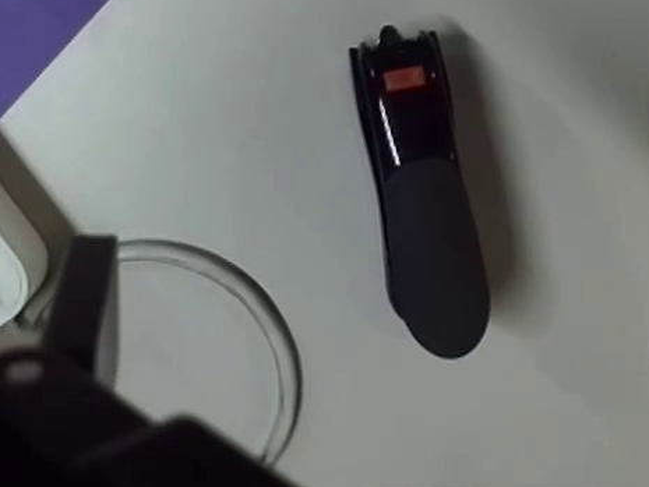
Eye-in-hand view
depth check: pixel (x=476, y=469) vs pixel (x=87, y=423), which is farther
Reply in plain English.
Depth comparison of pixel (x=476, y=469) and pixel (x=87, y=423): the farther is pixel (x=476, y=469).
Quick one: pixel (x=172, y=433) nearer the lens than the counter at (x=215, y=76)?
Yes
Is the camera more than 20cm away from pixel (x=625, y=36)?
Yes
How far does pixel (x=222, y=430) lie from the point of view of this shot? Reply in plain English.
The photo places pixel (x=222, y=430) at a depth of 48.4cm.
